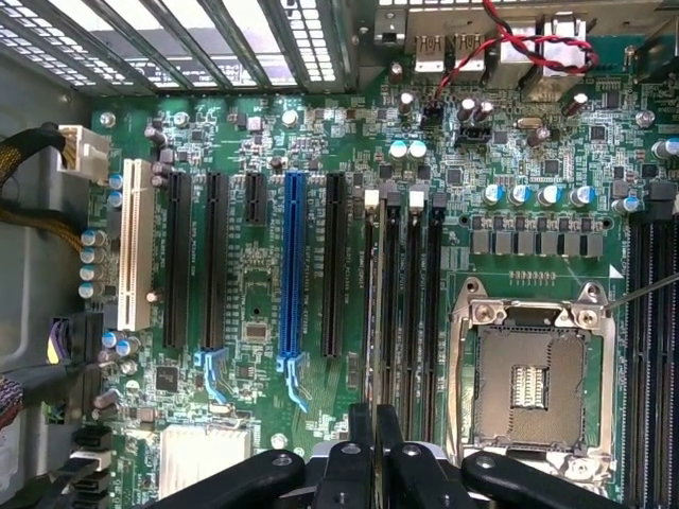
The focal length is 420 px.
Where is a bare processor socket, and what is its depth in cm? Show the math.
Position in the image: (530, 375)
Edges: (449, 382), (613, 387)
Size in the image = √((613 - 449)² + (387 - 382)²) = 164 px
True size ≈ 7.7 cm
Depth = focal length · true size / size in the image = 420 · 7.7 / 164 = 19.7 cm
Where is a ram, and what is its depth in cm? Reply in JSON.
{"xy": [376, 308], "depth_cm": 20.6}
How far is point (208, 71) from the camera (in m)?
0.20
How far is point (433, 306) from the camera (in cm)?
20.3
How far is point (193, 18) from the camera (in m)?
0.15
